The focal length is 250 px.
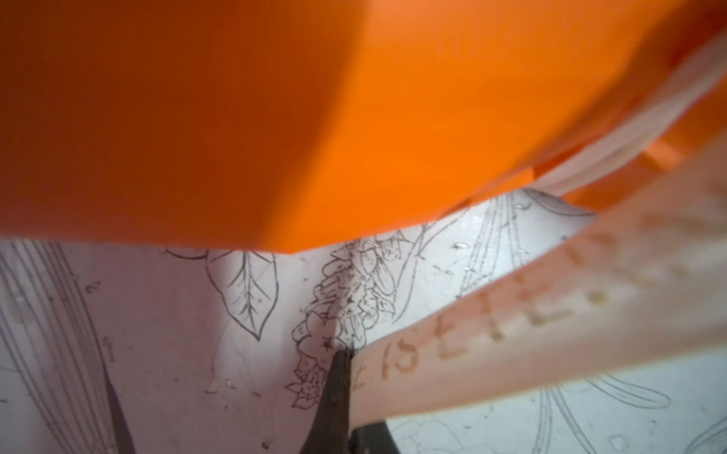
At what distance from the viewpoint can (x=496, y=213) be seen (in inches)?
3.65

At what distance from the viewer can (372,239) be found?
0.307 ft

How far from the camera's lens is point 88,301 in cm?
9.7

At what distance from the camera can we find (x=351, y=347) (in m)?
0.10

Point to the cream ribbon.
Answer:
(531, 311)

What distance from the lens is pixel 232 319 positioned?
9.7cm

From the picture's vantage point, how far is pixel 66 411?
0.10 metres

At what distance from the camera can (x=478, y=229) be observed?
9.3 centimetres

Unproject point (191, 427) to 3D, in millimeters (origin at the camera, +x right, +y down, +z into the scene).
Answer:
(-62, 75, 100)

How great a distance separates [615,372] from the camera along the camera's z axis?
96 mm

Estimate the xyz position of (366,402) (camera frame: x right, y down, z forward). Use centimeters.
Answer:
(0.5, 4.5, 6.8)

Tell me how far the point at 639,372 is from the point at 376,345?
0.331 ft

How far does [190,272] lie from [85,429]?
7.4 cm

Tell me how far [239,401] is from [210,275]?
48 millimetres

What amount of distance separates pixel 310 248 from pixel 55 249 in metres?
0.10
